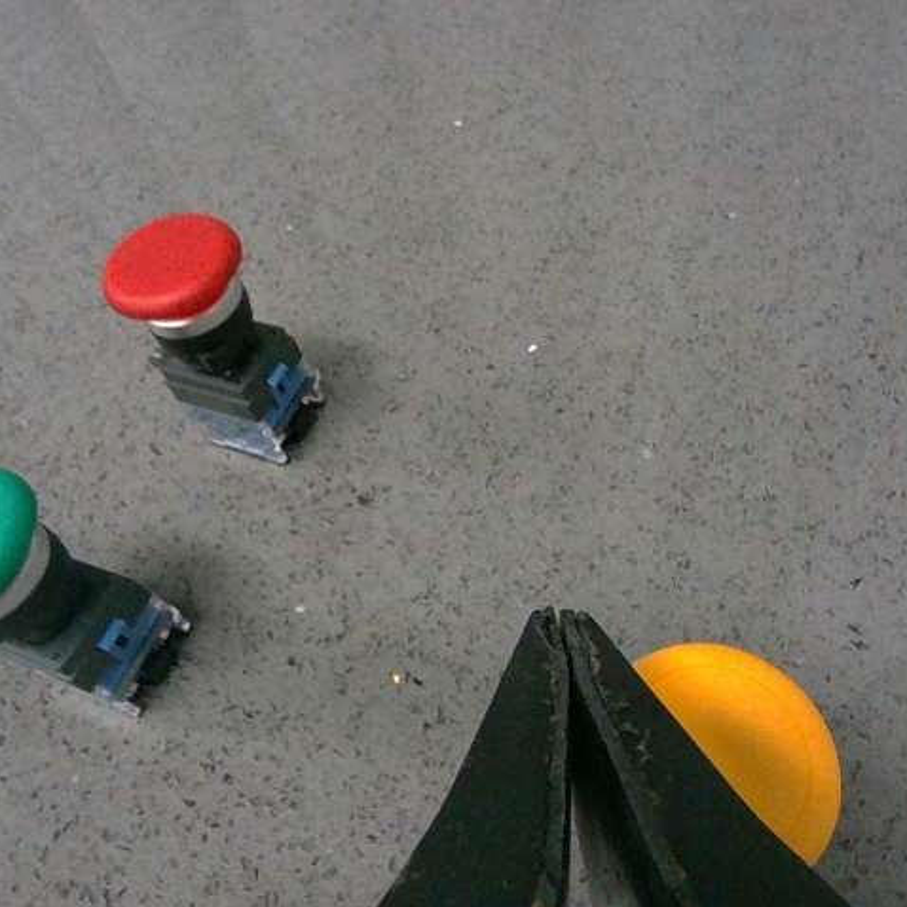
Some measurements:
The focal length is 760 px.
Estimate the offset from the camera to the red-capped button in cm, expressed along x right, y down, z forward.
(-7.9, -5.2, 19.8)

